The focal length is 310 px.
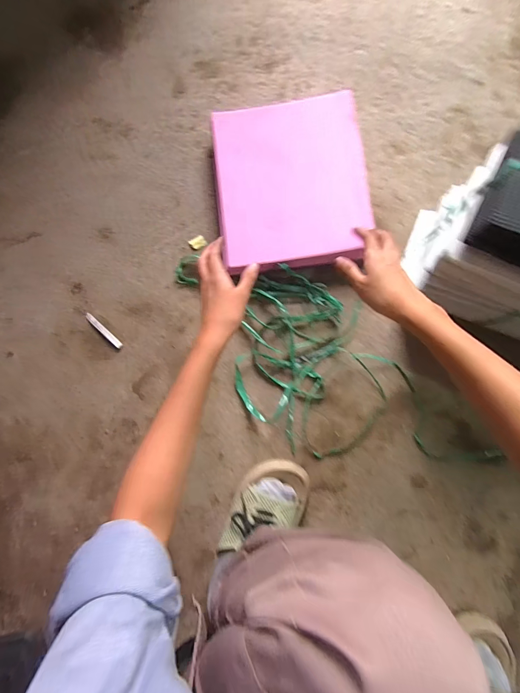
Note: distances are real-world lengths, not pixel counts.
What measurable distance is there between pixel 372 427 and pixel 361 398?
0.051 m

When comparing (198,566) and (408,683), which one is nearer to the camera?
(408,683)

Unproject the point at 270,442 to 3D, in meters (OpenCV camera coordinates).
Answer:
(0.018, 0.164, 0.534)

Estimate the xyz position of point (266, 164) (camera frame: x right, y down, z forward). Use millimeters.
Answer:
(10, -309, 533)

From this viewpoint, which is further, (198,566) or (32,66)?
(32,66)

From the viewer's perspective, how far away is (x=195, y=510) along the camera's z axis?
0.522m

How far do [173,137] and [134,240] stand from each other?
0.223m

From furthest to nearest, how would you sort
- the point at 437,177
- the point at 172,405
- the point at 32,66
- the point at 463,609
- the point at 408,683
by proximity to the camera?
the point at 32,66
the point at 437,177
the point at 463,609
the point at 172,405
the point at 408,683

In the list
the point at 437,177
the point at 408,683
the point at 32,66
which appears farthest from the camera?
the point at 32,66

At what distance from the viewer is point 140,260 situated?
58.8 cm

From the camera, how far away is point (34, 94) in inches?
25.63

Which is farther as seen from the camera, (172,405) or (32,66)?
(32,66)

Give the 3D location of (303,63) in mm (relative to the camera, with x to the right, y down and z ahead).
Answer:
(86, -561, 623)

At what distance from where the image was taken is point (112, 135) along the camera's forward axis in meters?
0.625

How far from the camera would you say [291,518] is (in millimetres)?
472

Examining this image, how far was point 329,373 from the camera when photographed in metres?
0.538

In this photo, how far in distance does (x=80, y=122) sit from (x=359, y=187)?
1.877 ft

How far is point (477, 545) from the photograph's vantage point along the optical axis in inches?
19.78

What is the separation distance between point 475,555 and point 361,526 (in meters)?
0.187

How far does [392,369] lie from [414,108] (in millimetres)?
499

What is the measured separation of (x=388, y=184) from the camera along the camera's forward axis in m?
0.573

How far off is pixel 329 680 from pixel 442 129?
779 millimetres

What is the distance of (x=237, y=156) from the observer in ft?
1.746
